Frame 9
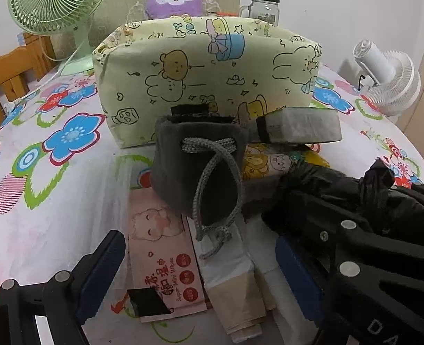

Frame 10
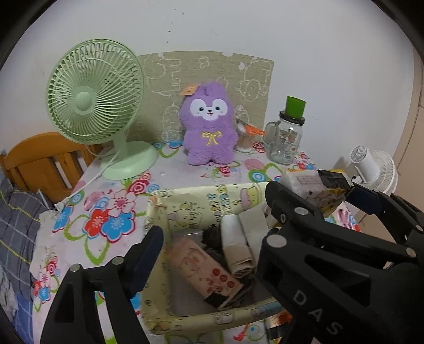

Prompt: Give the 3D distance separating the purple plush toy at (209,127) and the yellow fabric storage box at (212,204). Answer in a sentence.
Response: I get 8.7in.

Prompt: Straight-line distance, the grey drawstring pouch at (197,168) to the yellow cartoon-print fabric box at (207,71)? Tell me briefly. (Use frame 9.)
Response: Around 3.5in, point to point.

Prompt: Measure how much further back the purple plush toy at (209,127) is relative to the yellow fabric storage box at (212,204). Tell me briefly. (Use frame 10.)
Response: 6.0in more distance.

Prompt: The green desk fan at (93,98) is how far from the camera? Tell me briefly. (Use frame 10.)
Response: Roughly 7.4in.

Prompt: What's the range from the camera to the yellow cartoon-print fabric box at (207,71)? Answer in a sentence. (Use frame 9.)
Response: Its depth is about 6.0in.

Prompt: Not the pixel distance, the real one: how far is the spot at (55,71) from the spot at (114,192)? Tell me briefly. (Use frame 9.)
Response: roughly 19.6in

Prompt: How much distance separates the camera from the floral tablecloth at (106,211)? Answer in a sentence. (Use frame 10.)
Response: Its depth is about 11.0in.

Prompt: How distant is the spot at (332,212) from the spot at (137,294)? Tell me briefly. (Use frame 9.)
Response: Around 4.5in, point to point.

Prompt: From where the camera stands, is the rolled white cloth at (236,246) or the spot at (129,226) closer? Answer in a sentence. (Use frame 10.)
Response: The closer one is the rolled white cloth at (236,246).

